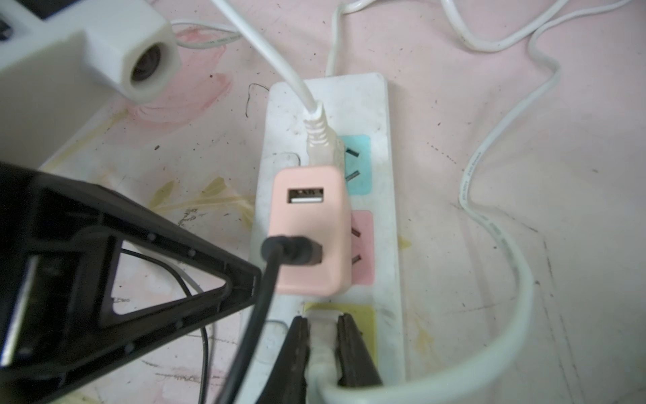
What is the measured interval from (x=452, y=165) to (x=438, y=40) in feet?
0.33

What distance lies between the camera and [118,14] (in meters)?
0.09

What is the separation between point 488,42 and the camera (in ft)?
0.55

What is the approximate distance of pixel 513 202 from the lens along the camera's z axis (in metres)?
0.14

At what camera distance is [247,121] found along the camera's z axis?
184 millimetres

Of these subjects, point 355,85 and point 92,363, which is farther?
point 355,85

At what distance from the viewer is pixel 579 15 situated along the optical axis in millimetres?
165

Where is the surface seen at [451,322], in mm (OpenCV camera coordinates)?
(71, 62, 122)

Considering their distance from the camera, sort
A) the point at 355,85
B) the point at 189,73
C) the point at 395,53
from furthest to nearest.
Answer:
the point at 189,73 → the point at 395,53 → the point at 355,85

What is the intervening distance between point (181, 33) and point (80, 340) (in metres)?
0.26

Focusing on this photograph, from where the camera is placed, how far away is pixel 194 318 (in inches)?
3.73

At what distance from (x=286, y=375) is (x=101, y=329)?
69 mm

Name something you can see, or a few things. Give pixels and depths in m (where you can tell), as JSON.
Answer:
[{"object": "pink mat", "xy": [437, 104], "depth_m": 0.162}, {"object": "pink adapter", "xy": [308, 227]}, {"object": "white plug", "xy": [321, 349], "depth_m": 0.075}]

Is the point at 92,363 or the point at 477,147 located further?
the point at 477,147

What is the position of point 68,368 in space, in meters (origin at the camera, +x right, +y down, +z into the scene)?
(-0.076, 0.048, 0.068)

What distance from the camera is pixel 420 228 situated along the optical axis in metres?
0.14

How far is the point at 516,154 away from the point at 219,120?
0.22 metres

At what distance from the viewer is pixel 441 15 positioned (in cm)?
18.5
